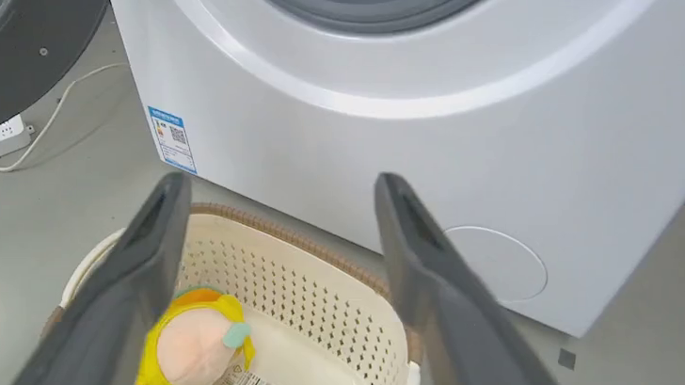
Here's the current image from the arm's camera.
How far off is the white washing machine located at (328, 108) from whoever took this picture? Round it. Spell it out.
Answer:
Forty-eight centimetres.
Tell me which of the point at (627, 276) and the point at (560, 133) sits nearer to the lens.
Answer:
The point at (560, 133).
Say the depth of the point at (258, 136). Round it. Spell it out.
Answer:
Fifty-six centimetres.
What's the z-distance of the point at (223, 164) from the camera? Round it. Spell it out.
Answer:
Sixty-three centimetres.
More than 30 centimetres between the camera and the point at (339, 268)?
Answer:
Yes.
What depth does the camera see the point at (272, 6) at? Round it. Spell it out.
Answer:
Forty-five centimetres.
